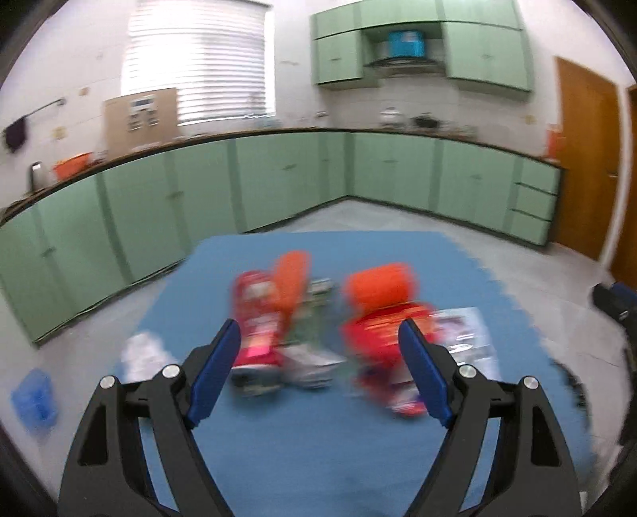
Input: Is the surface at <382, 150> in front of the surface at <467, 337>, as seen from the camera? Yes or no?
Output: no
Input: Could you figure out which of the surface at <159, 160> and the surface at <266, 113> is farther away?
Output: the surface at <266, 113>
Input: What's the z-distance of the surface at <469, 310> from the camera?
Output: roughly 10.7 in
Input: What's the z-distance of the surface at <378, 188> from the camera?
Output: roughly 92.5 in
